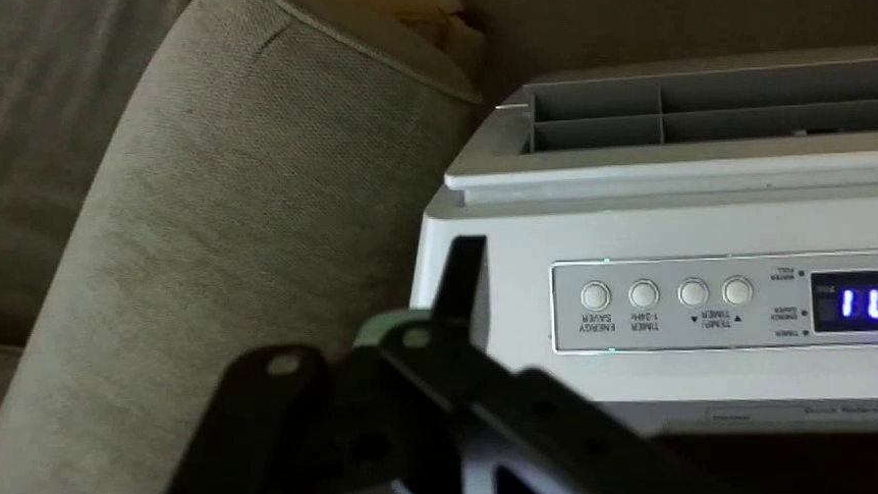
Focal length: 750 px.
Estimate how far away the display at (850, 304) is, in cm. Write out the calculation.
Actual size ≈ 3.0 cm
Edge pixels: (849, 271), (852, 331)
Size in the image = √((852 - 849)² + (331 - 271)²) = 60 px
Distance from the camera = focal length × actual size / size in the image = 750 × 3.0 / 60 = 37.5 cm
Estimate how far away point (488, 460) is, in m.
0.094
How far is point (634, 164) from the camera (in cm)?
40.1
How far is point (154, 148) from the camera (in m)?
0.570
